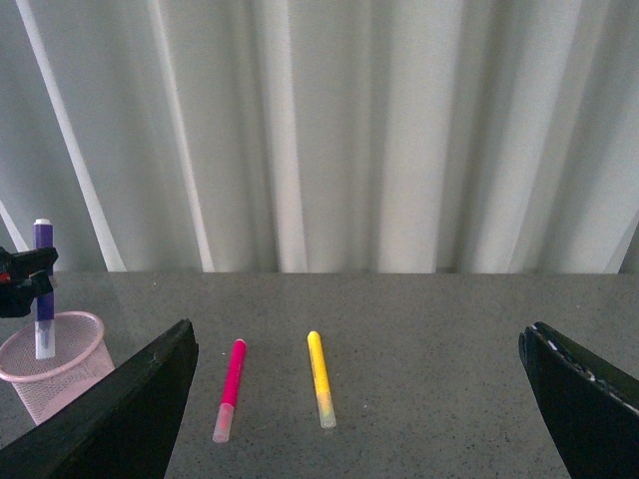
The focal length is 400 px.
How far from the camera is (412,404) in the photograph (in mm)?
419

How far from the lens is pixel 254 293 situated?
60.1 cm

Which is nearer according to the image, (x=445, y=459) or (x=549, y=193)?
(x=445, y=459)

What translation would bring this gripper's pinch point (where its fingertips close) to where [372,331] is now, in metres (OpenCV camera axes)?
(0.061, 0.092, 0.419)

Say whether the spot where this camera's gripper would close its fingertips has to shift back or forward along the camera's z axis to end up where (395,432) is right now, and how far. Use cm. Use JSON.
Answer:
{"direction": "forward", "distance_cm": 29.2}

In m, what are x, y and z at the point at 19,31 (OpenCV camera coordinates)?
(-0.388, -0.275, 0.509)

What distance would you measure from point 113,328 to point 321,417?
1.052ft

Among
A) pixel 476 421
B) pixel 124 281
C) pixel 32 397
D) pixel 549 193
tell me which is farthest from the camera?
pixel 124 281

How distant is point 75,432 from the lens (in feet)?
0.207

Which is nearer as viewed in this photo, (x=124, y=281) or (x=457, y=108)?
(x=457, y=108)

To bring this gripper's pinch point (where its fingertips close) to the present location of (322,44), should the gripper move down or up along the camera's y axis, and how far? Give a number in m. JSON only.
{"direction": "up", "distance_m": 0.265}

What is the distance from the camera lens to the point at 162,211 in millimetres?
665

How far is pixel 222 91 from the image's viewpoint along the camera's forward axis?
52.7 cm

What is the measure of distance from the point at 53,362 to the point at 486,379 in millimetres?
457

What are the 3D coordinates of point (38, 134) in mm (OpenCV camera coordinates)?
(-418, -163, 584)

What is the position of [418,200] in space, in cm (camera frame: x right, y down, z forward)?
(14.1, -6.3, 57.1)

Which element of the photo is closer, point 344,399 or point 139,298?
point 344,399

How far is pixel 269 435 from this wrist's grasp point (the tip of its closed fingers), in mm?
342

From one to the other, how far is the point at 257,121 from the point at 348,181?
158mm

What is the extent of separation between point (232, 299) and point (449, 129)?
1.264 feet

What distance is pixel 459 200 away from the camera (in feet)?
2.002

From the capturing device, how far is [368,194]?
2.024ft

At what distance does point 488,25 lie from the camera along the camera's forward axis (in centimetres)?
48.4

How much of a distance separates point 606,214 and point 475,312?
0.245 metres

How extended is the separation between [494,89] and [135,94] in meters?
0.496

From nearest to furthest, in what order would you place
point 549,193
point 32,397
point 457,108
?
point 32,397
point 457,108
point 549,193

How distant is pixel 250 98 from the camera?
1.808 ft
